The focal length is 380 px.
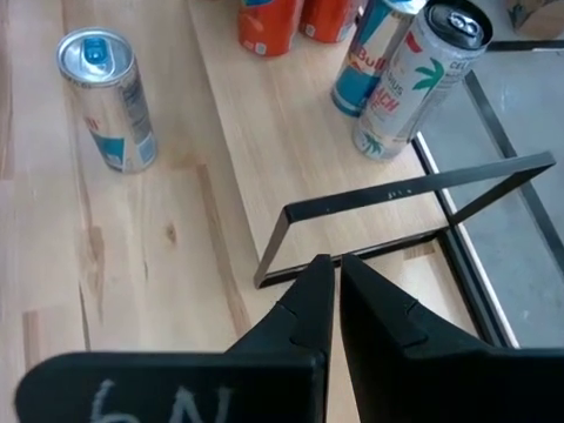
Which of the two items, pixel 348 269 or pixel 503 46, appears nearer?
pixel 348 269

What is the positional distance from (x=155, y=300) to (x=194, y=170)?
0.136 metres

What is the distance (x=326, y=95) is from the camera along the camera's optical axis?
41.5 centimetres

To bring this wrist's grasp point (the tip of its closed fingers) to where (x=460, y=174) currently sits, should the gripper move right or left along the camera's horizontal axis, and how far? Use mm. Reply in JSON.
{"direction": "right", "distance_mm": 96}

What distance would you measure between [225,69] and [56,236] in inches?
9.10

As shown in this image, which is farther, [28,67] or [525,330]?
[525,330]

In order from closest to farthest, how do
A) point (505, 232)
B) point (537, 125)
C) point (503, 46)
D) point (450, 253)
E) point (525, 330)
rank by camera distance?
point (450, 253) < point (525, 330) < point (505, 232) < point (537, 125) < point (503, 46)

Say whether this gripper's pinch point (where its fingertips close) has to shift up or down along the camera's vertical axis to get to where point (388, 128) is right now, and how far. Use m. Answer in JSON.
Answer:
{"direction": "up", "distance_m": 0.093}

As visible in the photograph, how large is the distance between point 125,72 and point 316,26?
0.231m

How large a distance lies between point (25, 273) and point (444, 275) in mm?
403

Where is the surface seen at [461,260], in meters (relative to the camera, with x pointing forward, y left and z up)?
(0.398, -0.193, -0.052)

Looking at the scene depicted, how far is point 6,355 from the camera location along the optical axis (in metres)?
0.316

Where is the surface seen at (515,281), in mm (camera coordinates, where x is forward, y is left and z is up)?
(1343, -857, -256)

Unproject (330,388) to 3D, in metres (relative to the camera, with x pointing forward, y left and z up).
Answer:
(0.342, -0.045, -0.159)

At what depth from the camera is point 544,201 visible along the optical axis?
1513mm

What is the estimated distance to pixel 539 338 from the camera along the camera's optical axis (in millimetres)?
1269

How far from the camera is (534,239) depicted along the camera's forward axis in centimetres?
143.1

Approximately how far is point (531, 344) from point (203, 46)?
4.654 feet

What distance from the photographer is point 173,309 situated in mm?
349

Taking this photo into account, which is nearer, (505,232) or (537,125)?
(505,232)

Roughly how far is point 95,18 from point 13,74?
115mm

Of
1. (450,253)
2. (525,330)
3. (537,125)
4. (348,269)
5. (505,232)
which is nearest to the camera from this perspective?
(348,269)

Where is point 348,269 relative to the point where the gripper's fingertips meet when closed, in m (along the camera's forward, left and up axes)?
(-0.016, 0.001, 0.003)

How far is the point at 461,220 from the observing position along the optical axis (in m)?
0.362

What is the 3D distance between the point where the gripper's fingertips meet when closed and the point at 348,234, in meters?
0.252

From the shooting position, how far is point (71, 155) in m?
0.390

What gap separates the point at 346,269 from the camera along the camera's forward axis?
9.4 centimetres
